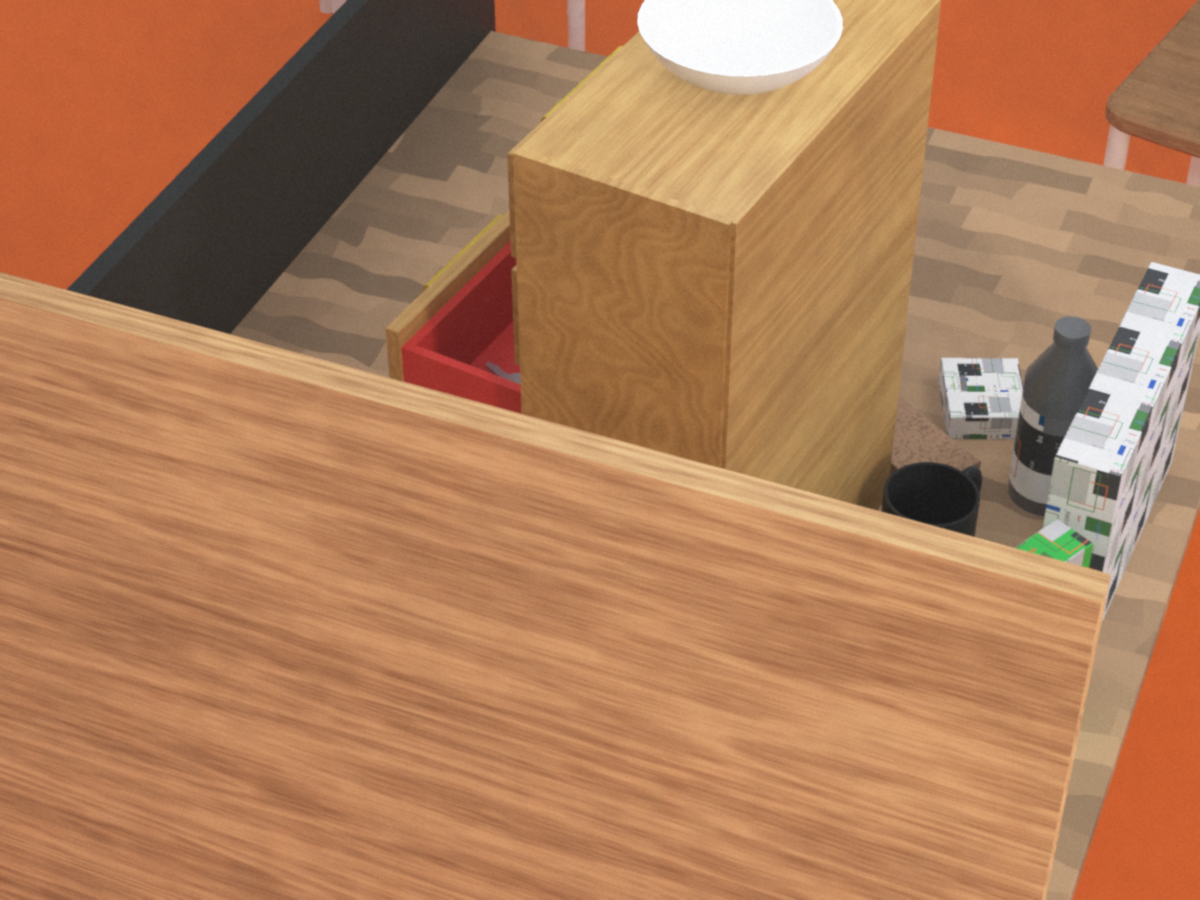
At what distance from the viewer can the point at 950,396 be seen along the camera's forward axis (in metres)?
2.092

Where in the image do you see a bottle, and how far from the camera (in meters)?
(1049, 411), 1.937 meters

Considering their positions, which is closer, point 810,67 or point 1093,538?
point 810,67

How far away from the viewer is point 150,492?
1334 mm

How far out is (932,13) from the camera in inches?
66.70

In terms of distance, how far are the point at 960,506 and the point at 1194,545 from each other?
1.200 m

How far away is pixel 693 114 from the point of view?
158.5cm

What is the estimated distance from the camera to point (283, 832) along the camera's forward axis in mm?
1504

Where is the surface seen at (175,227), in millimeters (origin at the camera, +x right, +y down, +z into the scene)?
(-380, -199, 2055)

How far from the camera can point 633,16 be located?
160.06 inches

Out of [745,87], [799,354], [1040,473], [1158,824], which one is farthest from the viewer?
[1158,824]

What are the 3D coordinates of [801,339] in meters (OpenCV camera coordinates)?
(0.148, -0.081, 1.681)

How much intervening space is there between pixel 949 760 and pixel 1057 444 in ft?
2.607

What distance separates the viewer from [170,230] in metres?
2.048

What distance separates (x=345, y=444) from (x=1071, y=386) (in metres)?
0.868

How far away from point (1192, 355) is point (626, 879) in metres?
0.831

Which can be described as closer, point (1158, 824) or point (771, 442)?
point (771, 442)

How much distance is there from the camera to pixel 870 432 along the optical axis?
1919 millimetres
